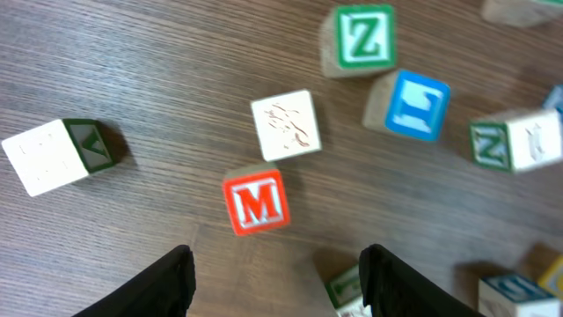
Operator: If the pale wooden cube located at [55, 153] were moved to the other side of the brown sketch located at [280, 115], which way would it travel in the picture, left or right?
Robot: Right.
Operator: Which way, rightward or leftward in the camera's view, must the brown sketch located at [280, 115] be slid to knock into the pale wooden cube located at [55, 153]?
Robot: Leftward.
